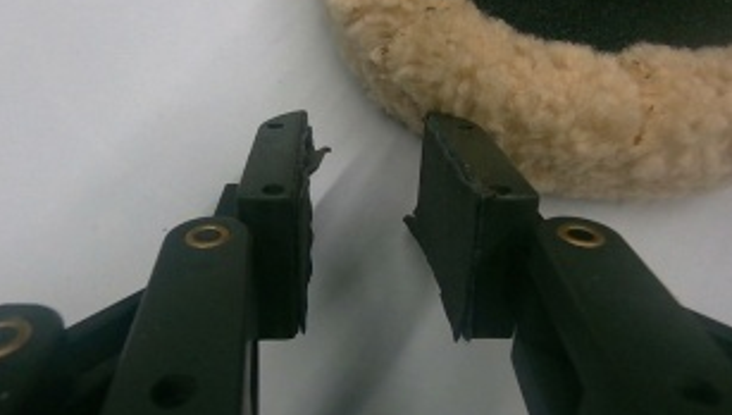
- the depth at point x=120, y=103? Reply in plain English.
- Maybe 12.3 centimeters.
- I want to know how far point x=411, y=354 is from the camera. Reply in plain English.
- It's roughly 10.4 centimeters from the lens.
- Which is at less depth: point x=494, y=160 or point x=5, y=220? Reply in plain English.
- Closer: point x=494, y=160
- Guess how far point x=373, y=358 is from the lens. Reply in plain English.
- 10.3 centimeters.
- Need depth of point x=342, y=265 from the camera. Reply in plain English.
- 11.0 centimeters, roughly.
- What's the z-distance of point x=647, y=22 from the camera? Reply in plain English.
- Maybe 11.5 centimeters.
